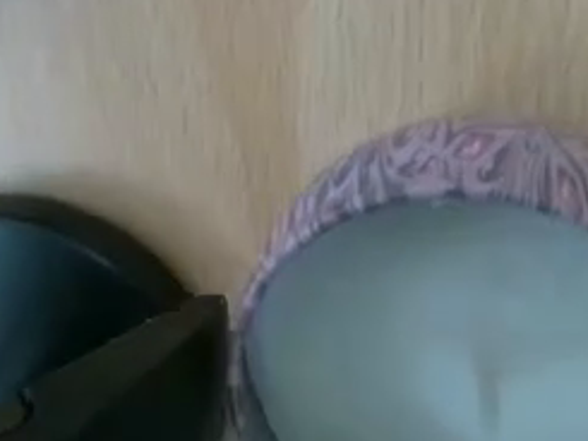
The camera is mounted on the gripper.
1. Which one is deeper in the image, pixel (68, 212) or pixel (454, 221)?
pixel (68, 212)
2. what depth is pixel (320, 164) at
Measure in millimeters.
108
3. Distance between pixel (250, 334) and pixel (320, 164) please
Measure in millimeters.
28
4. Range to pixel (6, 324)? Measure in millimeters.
119
